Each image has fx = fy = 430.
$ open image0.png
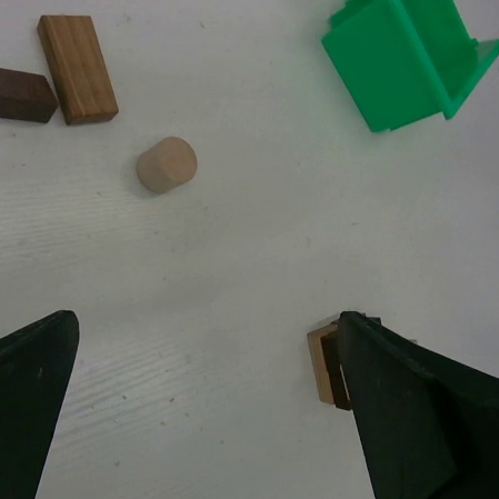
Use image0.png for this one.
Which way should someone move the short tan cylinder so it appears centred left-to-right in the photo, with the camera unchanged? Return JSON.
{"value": "right"}
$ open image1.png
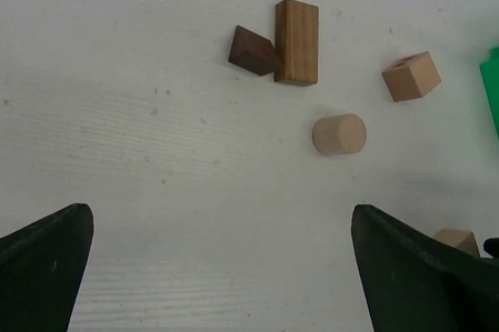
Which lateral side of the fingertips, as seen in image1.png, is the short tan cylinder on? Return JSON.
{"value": "right"}
